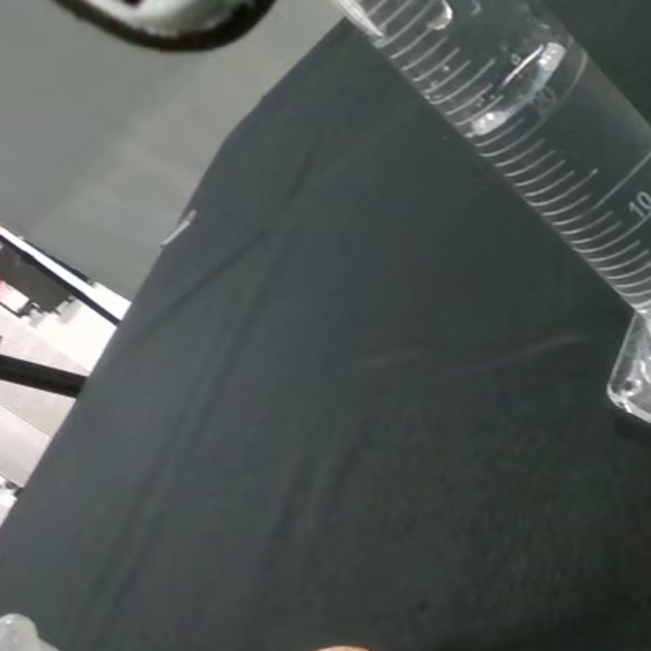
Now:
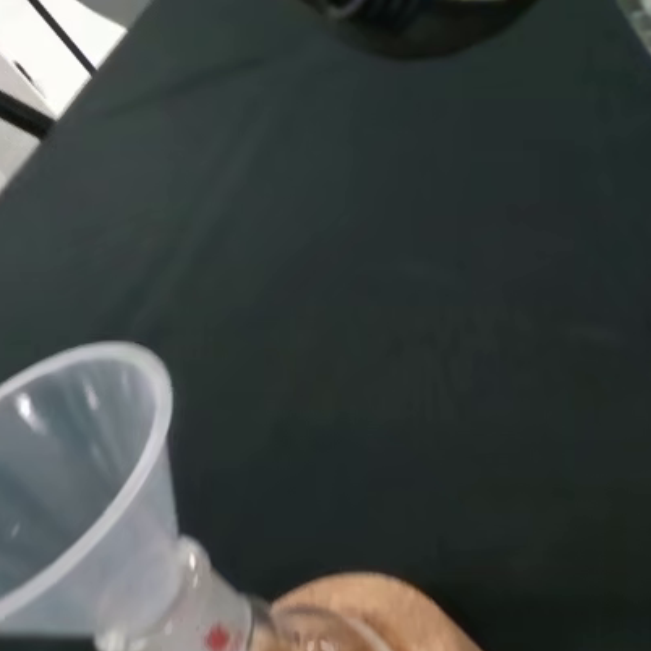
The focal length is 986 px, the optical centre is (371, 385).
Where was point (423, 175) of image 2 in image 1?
[378, 278]
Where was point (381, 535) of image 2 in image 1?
[364, 628]
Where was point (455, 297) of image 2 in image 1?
[415, 368]
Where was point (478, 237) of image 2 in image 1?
[429, 307]
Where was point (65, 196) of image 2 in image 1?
[91, 431]
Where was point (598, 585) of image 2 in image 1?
[586, 594]
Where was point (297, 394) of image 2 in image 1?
[280, 519]
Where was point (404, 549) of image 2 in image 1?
[387, 634]
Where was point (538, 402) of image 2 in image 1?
[501, 431]
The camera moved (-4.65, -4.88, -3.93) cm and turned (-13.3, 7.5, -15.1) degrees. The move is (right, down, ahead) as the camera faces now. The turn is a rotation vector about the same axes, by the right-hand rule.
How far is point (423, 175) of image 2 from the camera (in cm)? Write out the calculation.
Same point in image 1: (378, 278)
Lens distortion: small
Corrected for the turn = (378, 278) rotated by (13.3, -7.5, 15.1) degrees = (307, 25)
Shift in y = 25 - 175 = -150 px
Pixels from centre = 25 - 385 = -360 px
Depth = (focal length * move down - pixels from centre * move ahead) / shift = (986 * (-4.88) - (-360) * (-3.93)) / (-150) = (-4811.68 - 1414.8) / (-150) = -6226.48 / (-150) = 41.5 cm
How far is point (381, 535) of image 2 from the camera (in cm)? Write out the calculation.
Same point in image 1: (364, 628)
Lens distortion: small
Corrected for the turn = (364, 628) rotated by (13.3, -7.5, 15.1) degrees = (204, 371)
Shift in x = 204 - 381 = -177 px
Pixels from centre = 204 - 371 = -167 px
Depth = (focal length * move right - pixels from centre * move ahead) / shift = (986 * (-4.65) - (-167) * (-3.93)) / (-177) = (-4584.9 - 656.31) / (-177) = -5241.21 / (-177) = 29.6 cm
